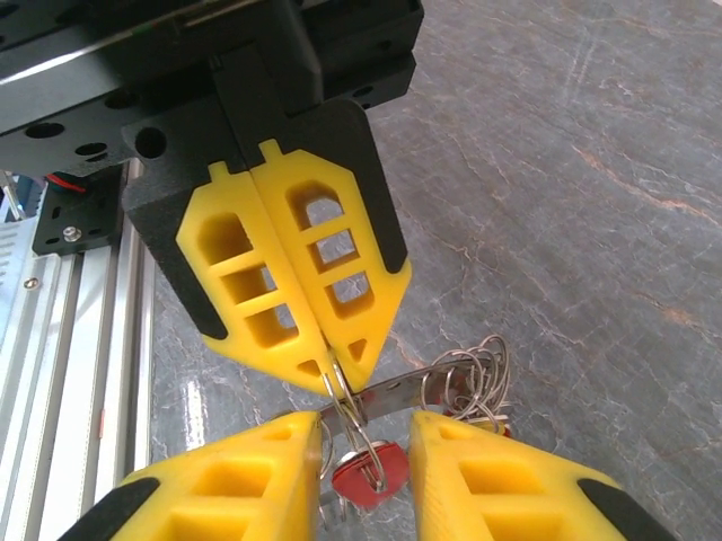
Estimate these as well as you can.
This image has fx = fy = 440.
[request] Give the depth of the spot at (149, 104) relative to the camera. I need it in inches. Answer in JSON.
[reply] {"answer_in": 3.5}
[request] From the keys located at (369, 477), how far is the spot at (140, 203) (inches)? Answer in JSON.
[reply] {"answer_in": 3.5}
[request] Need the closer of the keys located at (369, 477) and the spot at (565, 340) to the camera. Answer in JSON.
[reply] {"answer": "keys located at (369, 477)"}
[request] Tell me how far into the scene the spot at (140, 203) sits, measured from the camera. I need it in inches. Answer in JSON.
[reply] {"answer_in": 3.6}
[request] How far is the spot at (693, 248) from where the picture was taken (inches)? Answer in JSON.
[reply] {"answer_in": 13.2}
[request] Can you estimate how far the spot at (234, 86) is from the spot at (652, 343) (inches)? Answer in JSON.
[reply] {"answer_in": 12.2}
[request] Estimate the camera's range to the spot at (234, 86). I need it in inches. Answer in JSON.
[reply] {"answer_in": 3.4}
